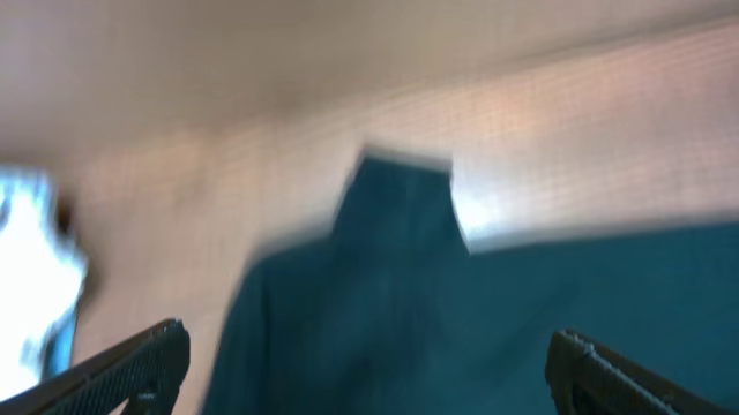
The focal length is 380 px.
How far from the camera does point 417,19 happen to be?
283 mm

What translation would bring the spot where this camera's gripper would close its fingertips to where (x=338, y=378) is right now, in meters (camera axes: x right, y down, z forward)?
(-0.026, 0.110, 0.221)

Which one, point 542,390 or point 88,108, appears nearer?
point 88,108

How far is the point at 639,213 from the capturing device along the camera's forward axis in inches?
13.94

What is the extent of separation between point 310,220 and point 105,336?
0.204m

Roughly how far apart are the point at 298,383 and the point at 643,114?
1.395 ft

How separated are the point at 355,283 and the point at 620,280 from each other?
241mm

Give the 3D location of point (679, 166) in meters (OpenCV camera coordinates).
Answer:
(0.305, -0.041, 0.367)

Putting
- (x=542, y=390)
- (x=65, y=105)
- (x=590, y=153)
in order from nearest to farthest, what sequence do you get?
1. (x=65, y=105)
2. (x=542, y=390)
3. (x=590, y=153)

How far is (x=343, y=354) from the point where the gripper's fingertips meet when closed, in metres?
0.245

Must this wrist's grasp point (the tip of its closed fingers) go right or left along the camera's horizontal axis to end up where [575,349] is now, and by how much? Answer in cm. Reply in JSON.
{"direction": "right", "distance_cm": 4.7}

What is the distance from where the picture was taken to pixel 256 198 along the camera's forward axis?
0.359 metres

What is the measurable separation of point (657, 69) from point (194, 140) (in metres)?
0.488

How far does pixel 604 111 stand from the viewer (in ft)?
1.257

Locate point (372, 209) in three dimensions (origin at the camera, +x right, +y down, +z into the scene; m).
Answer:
(0.002, 0.001, 0.355)

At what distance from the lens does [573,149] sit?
0.372 m

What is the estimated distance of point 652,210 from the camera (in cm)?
35.5

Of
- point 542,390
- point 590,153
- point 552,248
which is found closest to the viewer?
point 542,390

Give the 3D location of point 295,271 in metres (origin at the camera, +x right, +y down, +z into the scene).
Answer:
(-0.069, 0.057, 0.340)

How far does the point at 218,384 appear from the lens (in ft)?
1.033

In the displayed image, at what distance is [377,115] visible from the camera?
381 mm

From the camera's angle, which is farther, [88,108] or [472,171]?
[472,171]

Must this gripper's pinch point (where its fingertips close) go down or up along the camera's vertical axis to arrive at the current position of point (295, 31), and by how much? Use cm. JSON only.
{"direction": "up", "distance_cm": 16.0}

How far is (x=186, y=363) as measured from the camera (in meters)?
0.095

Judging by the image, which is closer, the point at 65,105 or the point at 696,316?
the point at 65,105

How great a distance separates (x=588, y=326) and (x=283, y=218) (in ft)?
0.952

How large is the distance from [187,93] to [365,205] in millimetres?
177
